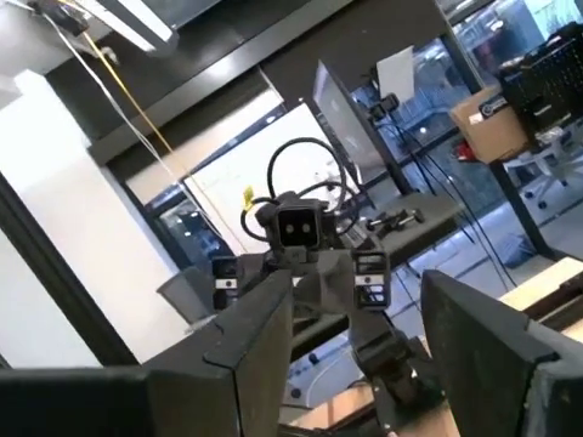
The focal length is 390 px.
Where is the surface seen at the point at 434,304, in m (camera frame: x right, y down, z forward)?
(0.034, 0.021, 0.092)

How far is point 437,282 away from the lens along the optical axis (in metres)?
0.092

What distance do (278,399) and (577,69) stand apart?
2472 millimetres

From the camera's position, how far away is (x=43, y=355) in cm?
261.5

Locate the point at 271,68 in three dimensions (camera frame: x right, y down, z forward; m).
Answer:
(-0.167, -1.311, 3.455)

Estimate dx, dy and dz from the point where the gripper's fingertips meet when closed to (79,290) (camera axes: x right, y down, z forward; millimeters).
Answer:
(-349, 95, 533)

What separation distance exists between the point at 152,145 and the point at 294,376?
2310mm

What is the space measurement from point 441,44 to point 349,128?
8.897ft

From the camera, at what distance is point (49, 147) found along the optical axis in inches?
138.36

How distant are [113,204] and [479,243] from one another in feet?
10.337

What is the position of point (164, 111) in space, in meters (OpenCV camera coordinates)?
(-1.099, -0.941, 3.535)

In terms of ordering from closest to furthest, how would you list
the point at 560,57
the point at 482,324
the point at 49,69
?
the point at 482,324
the point at 560,57
the point at 49,69

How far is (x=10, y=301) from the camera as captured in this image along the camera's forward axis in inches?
103.33

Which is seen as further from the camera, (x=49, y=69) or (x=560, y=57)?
(x=49, y=69)

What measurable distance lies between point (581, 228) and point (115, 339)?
281.0cm

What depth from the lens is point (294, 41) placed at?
11.159ft

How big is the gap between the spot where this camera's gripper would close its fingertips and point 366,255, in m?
0.287

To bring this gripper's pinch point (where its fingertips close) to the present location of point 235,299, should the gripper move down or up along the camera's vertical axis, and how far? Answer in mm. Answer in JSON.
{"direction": "down", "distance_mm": 66}

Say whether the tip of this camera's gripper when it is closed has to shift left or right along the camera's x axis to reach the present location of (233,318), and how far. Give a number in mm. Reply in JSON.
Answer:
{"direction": "left", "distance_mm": 31}

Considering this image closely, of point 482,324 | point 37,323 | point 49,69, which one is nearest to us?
point 482,324

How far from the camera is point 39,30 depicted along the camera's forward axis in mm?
3051

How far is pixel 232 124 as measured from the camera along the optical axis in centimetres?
349.5

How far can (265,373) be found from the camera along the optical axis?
2.97 inches

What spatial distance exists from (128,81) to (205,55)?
725 mm

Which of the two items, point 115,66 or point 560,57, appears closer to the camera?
point 560,57

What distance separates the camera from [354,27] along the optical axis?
3.334 metres

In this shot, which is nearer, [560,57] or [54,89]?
[560,57]
